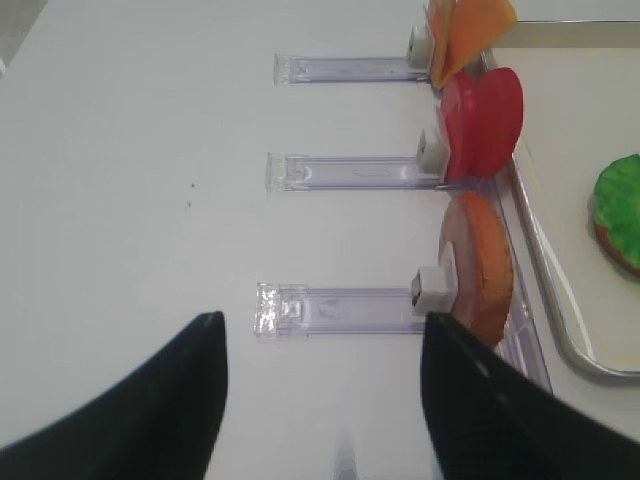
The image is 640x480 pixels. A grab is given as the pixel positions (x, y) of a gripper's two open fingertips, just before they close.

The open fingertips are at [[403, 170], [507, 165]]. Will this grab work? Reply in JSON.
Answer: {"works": false, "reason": "misses"}

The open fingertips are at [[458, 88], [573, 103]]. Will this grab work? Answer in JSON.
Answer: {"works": false, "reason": "slips"}

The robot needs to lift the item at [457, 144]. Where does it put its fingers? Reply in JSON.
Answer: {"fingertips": [[420, 110], [532, 137]]}

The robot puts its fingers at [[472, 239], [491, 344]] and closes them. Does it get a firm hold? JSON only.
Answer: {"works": false, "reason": "finger_hits_object"}

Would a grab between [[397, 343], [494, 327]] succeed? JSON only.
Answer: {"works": false, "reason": "finger_hits_object"}

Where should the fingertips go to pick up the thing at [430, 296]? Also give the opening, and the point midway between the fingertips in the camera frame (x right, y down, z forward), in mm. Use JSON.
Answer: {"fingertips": [[420, 233], [539, 290]], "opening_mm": 72, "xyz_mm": [90, 25, 285]}

